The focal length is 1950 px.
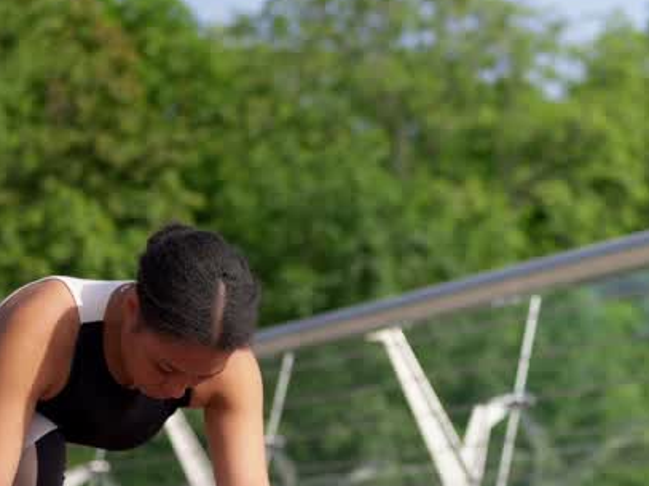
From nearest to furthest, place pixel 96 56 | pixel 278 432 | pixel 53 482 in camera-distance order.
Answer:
pixel 53 482
pixel 278 432
pixel 96 56

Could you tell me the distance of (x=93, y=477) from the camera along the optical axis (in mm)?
9386

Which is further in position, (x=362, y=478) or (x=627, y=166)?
(x=627, y=166)

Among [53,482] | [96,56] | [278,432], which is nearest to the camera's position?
[53,482]

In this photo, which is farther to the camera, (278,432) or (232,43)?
(232,43)

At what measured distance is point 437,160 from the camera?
113 ft

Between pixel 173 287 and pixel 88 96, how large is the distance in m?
28.7

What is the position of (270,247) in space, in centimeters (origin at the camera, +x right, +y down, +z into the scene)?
(-84, 8, 3093)

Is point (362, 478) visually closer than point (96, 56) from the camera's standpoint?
Yes

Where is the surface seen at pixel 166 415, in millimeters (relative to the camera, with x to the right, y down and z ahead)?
(-298, 329, 3763)

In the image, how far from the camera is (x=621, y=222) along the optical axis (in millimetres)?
35041

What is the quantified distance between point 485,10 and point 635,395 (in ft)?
37.2

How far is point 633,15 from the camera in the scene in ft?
129

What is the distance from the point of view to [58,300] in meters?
3.56

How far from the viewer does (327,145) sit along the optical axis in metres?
33.0

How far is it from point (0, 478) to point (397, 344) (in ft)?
12.4

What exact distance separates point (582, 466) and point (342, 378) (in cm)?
397

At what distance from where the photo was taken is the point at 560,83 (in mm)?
36077

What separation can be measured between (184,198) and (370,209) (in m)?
3.11

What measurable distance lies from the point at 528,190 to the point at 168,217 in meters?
7.56

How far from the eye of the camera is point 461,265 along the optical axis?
3021 centimetres

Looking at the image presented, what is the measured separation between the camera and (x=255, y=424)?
3.75 m

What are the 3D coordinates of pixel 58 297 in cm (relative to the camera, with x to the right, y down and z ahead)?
(-47, 10, 356)
